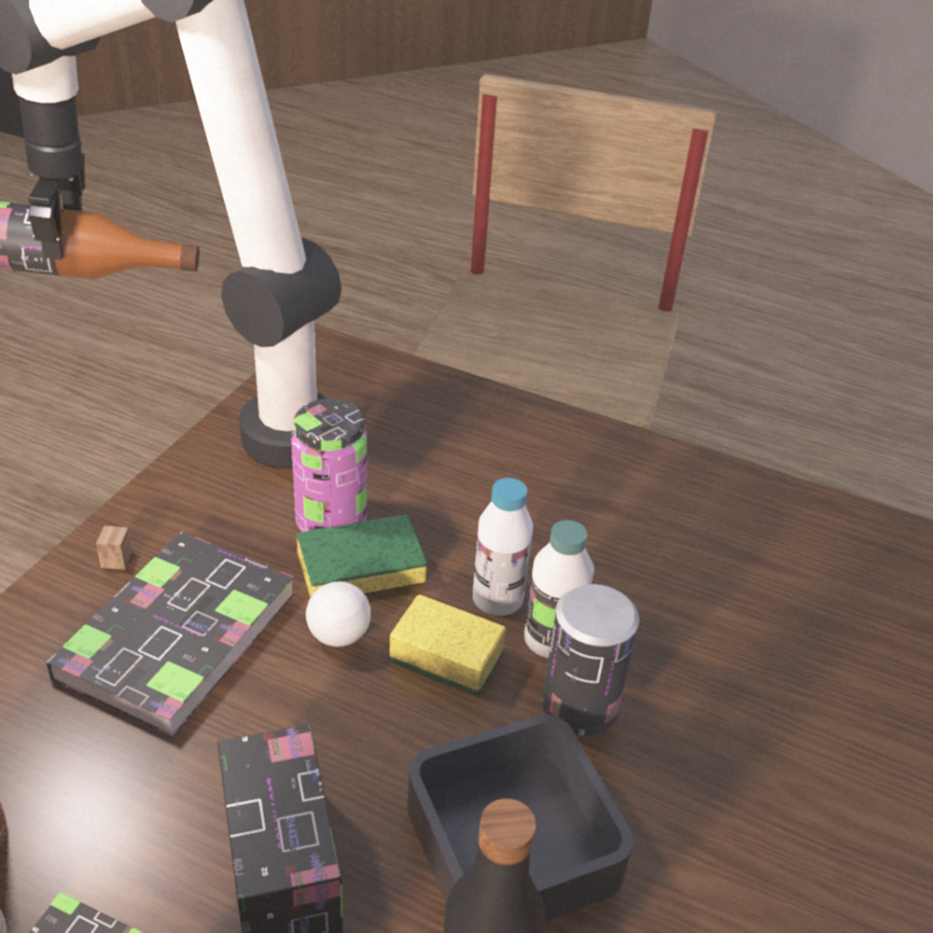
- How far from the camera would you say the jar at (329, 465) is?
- about 1033 mm
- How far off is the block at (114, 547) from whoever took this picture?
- about 1038 mm
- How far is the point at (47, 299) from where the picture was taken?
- about 2914 mm
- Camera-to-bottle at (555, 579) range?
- about 944 mm
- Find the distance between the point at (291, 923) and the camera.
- about 760 mm
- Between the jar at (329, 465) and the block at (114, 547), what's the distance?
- about 216 mm
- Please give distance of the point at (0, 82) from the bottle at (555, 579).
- about 3331 mm
